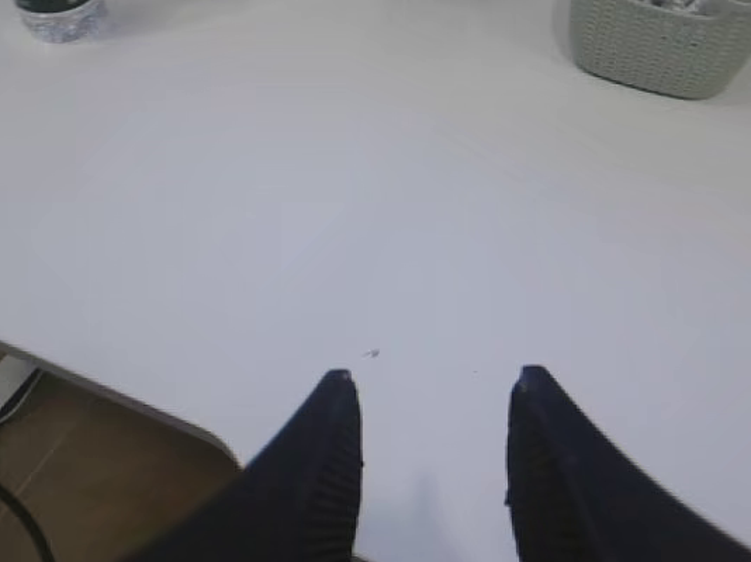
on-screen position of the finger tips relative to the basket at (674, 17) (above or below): below
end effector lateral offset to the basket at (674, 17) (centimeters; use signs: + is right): 17
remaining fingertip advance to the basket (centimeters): 39
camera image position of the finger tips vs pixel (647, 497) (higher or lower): higher
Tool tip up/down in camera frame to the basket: up
